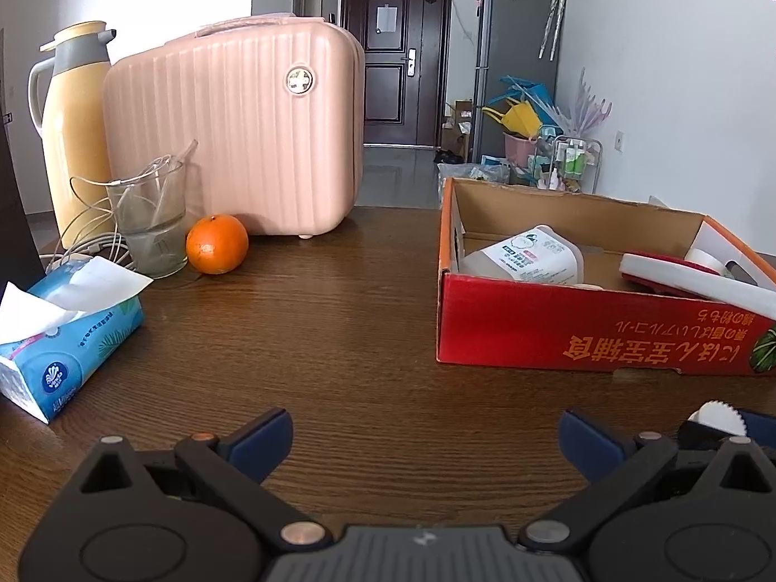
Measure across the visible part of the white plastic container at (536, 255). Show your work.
Actual span ~ 8.1 cm
Edges: (481, 250), (582, 257)
Span in the image = sqrt((582 - 481)**2 + (257 - 250)**2) = 101 px
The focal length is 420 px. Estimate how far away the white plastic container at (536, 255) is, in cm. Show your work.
Distance = focal length * actual span / span in the image = 420 * 8.1 / 101 = 33.7 cm
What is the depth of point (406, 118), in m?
4.288
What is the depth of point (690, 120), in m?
1.069
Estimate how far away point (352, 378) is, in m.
0.271
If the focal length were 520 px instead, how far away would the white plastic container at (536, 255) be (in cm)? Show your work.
Distance = focal length * actual span / span in the image = 520 * 8.1 / 101 = 41.7 cm
